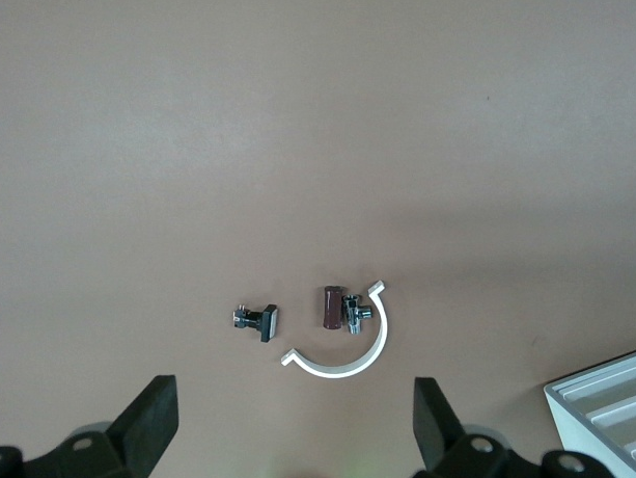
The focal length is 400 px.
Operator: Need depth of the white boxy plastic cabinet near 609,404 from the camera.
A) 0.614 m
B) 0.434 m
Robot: A) 0.614 m
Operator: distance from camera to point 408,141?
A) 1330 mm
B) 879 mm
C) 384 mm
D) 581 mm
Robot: D) 581 mm
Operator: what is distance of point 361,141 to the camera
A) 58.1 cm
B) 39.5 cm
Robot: A) 58.1 cm
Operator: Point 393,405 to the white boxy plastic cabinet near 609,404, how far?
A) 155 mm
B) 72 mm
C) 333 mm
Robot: C) 333 mm
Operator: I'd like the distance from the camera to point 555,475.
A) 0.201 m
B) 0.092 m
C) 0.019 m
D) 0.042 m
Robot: B) 0.092 m
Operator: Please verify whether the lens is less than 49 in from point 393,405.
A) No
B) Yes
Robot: B) Yes
